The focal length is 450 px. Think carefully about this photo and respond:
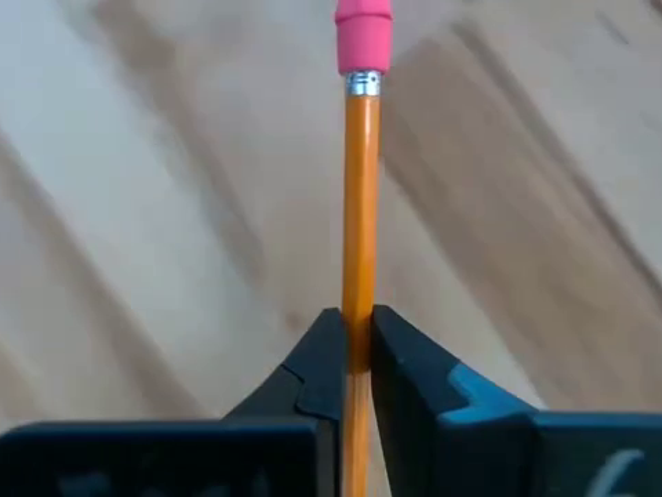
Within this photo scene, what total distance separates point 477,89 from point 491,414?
8.9 centimetres

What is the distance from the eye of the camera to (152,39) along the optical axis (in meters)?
0.121

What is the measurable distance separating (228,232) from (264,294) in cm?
2.1

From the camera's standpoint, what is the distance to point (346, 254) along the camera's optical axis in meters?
0.097

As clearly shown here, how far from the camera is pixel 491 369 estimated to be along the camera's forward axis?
132 mm

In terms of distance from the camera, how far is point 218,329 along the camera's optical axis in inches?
5.28

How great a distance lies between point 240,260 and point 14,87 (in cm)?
8.2

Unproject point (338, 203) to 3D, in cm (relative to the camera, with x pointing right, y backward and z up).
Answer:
(0.2, -12.6, 1.2)

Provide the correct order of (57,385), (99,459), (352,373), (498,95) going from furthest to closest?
1. (57,385)
2. (498,95)
3. (352,373)
4. (99,459)

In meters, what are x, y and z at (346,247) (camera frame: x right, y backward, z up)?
(0.003, -0.097, 0.000)

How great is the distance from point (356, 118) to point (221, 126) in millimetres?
48

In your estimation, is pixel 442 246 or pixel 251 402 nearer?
pixel 251 402

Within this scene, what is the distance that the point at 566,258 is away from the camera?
0.413ft

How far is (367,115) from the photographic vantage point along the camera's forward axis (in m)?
0.092

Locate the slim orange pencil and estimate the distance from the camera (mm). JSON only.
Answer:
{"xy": [359, 207], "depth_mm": 94}

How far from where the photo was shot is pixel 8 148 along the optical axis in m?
0.128

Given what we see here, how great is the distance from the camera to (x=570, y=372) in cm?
13.1

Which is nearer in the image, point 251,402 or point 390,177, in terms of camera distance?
point 251,402
